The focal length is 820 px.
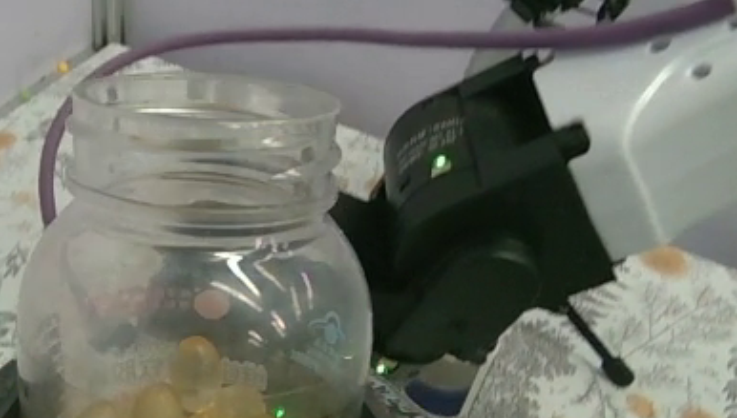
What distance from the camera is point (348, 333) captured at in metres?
0.111

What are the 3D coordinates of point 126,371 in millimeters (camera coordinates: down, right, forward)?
(20, -30, 97)

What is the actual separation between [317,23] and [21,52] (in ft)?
0.969

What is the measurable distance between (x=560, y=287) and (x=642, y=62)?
0.075m

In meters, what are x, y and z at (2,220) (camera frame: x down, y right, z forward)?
(0.008, -0.298, 0.631)

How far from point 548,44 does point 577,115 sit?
4.7 centimetres

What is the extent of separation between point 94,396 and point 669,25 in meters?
0.234

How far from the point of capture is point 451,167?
28.3 cm

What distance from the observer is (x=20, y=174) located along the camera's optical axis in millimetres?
681

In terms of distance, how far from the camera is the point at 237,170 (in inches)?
3.85

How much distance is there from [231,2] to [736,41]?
645 mm

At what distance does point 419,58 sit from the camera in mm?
801

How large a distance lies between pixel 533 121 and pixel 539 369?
0.365m

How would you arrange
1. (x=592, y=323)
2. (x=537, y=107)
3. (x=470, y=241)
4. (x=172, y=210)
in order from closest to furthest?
(x=172, y=210)
(x=470, y=241)
(x=537, y=107)
(x=592, y=323)

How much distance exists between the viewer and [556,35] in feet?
1.011

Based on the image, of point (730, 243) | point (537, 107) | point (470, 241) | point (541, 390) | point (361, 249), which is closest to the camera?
point (470, 241)

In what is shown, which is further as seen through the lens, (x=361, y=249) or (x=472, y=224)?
(x=361, y=249)

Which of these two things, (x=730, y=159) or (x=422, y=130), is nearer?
(x=730, y=159)

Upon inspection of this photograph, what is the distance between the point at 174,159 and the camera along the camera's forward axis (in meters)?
0.095

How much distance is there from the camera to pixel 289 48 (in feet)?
2.768

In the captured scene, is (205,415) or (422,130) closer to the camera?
(205,415)

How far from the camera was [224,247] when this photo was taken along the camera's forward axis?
10.0 cm

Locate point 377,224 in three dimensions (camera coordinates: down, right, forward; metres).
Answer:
(0.006, 0.002, 0.329)
